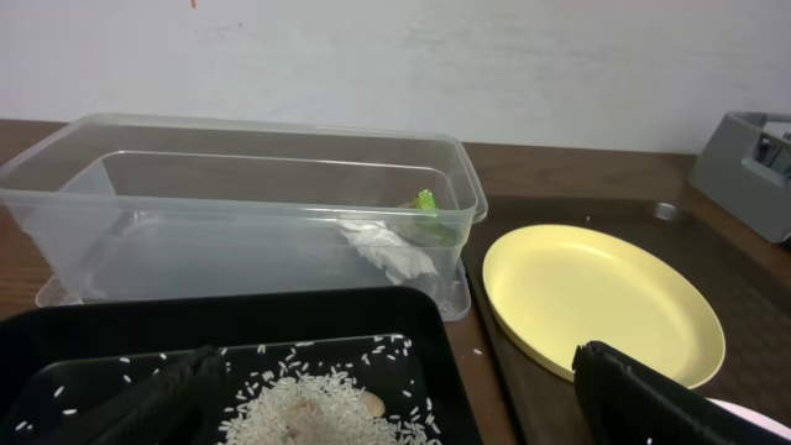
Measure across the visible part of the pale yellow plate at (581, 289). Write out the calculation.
Actual size ~ 17.4 cm
Edge pixels: (490, 298), (713, 312)
Size in the image = sqrt((713 - 490)**2 + (312 - 298)**2) = 223 px
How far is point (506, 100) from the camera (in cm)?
57.6
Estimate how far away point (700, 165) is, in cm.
54.5
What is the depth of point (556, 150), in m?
0.62
